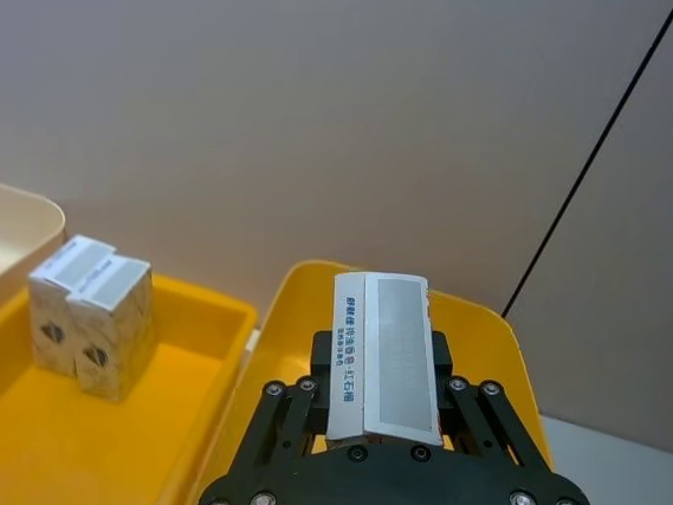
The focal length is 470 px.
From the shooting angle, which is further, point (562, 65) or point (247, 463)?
point (562, 65)

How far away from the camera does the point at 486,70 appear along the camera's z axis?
12.99 inches

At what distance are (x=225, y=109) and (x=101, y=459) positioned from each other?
0.284 metres

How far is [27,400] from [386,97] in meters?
0.364

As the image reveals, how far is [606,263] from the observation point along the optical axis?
0.388 meters

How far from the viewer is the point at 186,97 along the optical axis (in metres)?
0.383

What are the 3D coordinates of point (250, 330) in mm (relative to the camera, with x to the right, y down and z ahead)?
(-72, 65, 389)

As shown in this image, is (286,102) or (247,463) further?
(286,102)

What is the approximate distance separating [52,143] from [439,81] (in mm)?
348

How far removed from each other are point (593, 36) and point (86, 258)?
402mm

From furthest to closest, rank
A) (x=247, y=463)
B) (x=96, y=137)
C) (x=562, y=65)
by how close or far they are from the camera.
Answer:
1. (x=96, y=137)
2. (x=562, y=65)
3. (x=247, y=463)

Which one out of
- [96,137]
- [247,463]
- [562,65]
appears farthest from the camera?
[96,137]

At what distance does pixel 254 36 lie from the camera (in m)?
0.348

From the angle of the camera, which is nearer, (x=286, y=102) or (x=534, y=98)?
(x=534, y=98)

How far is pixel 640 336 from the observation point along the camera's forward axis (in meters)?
0.418

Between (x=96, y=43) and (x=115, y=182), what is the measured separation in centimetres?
12.1

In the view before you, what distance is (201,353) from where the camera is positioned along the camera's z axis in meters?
0.440

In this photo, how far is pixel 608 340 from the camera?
1.397 ft

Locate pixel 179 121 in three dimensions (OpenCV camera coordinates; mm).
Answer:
(-132, -111, 395)

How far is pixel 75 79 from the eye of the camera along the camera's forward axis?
394 millimetres

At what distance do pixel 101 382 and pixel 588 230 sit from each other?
0.412 m

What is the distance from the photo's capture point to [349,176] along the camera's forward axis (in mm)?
392

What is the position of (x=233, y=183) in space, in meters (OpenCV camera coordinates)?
(-0.091, -0.061, 0.416)
